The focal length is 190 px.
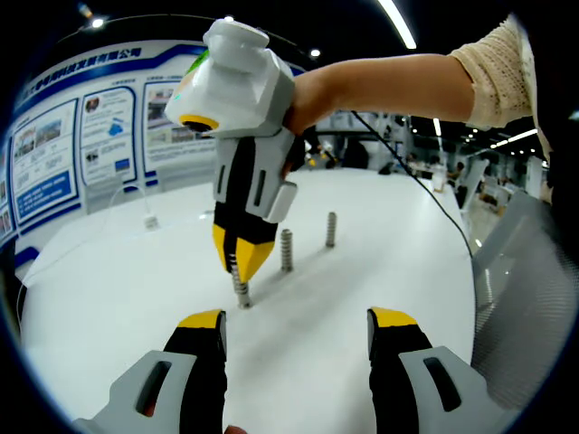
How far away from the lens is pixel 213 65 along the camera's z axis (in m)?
0.074

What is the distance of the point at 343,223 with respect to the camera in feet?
1.346

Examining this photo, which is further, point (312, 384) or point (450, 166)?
point (450, 166)

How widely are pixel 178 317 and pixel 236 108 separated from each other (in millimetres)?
203

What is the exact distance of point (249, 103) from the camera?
3.60 inches

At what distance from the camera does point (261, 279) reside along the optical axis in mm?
234

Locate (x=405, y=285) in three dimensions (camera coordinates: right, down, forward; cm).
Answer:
(14.7, 8.3, 20.9)

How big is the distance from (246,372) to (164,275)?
19.1 centimetres

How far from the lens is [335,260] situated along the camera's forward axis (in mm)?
274

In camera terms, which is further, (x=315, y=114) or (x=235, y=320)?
(x=235, y=320)

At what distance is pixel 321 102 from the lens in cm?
13.4

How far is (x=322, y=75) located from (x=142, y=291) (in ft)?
1.058

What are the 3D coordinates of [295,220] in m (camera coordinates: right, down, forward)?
(0.005, -0.004, 0.431)

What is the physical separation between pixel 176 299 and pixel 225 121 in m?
0.202

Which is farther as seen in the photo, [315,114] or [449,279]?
[449,279]

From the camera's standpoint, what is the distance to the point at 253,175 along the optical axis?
138 mm

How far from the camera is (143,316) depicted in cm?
14.9
